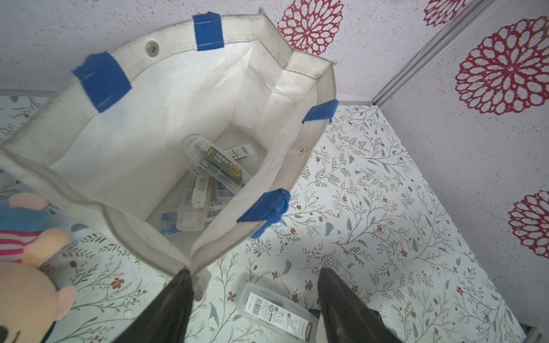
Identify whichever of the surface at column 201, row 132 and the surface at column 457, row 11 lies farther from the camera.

surface at column 457, row 11

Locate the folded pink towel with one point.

No folded pink towel visible

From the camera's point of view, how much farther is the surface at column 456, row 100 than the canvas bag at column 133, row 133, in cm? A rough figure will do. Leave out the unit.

37

